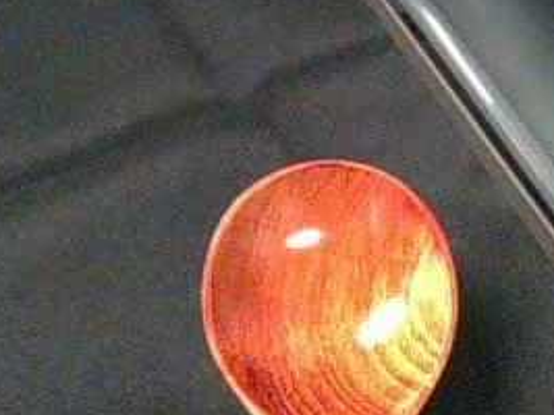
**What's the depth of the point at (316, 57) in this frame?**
27.5 centimeters

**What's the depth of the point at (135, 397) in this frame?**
21.7 centimeters

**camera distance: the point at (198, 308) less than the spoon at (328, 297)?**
no

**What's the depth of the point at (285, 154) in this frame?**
25.5 centimeters

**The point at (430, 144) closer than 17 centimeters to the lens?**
no

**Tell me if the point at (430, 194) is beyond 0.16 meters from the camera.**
yes

